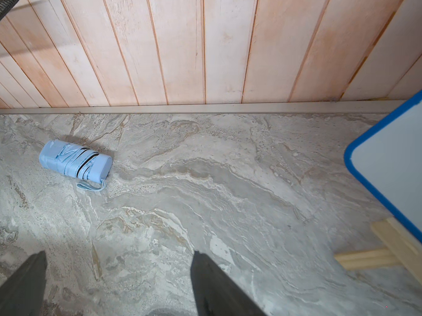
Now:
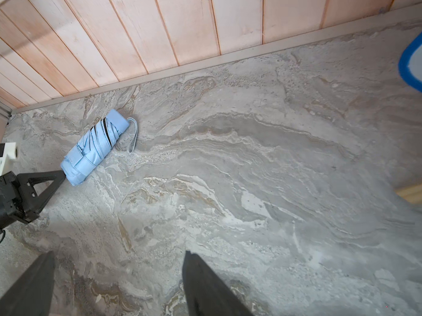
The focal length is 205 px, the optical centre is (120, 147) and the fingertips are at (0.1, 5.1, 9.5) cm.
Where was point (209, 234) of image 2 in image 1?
[178, 272]
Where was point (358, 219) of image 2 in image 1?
[304, 276]
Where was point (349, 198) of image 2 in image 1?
[298, 256]
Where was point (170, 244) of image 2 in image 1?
[140, 278]
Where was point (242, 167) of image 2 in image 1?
[214, 213]
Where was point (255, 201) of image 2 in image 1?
[222, 246]
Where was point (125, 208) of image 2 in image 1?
[101, 234]
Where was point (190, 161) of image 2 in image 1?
[168, 198]
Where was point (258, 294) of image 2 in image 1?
out of view
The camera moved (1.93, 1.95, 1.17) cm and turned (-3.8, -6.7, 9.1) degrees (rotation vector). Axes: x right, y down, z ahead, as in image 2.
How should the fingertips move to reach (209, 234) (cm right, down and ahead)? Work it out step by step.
In image 1: (178, 272)
Lens distortion: small, but non-square pixels can throw off triangulation
Depth: about 26.9 cm
Right of the camera: about 11.8 cm
Down from the camera: about 10.7 cm
Offset = (right, down, depth) - fingertips = (11.8, 10.7, 26.9) - (0.1, 5.1, 9.5) = (11.7, 5.6, 17.4) cm
If I closed now, would that point be between the fingertips? no
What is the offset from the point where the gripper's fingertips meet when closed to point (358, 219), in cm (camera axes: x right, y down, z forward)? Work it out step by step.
In image 1: (304, 276)
Lens distortion: small, but non-square pixels can throw off triangulation
Depth: about 20.6 cm
Right of the camera: about 24.1 cm
Down from the camera: about 6.8 cm
Offset = (right, down, depth) - fingertips = (24.1, 6.8, 20.6) - (0.1, 5.1, 9.5) = (24.0, 1.7, 11.1) cm
If I closed now, would that point be between the fingertips? no
